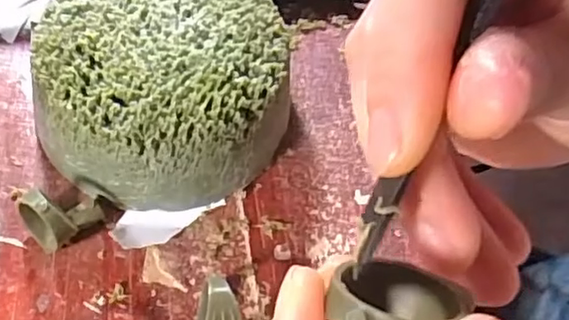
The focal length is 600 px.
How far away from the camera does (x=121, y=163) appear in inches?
8.58

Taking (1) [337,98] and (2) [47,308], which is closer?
(2) [47,308]

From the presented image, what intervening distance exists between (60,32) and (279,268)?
0.414 feet

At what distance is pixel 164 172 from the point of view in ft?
0.72

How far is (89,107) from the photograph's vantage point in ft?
0.69

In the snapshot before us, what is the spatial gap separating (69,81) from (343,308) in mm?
152

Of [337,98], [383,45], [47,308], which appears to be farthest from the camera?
[337,98]

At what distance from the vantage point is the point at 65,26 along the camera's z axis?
227mm

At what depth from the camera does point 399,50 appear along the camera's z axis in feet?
0.38

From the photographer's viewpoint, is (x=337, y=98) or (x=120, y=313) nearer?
(x=120, y=313)

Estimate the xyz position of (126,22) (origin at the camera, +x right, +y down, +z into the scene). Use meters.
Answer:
(-0.063, -0.054, 0.233)

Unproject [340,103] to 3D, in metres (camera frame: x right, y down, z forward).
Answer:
(0.024, -0.025, 0.286)

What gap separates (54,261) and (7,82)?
0.311 ft

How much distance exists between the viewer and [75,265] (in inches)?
8.77

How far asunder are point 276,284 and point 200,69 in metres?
0.09

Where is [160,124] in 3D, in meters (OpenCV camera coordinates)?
(-0.044, -0.013, 0.211)

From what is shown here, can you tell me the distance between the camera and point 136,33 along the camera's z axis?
0.758 feet

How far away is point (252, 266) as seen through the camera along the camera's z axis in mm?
236

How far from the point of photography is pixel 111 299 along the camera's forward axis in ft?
0.71

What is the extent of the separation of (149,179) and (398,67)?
0.13 m

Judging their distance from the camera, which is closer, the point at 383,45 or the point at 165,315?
the point at 383,45

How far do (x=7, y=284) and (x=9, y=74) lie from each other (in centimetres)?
10.5

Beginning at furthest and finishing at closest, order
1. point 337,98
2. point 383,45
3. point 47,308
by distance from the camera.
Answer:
1. point 337,98
2. point 47,308
3. point 383,45
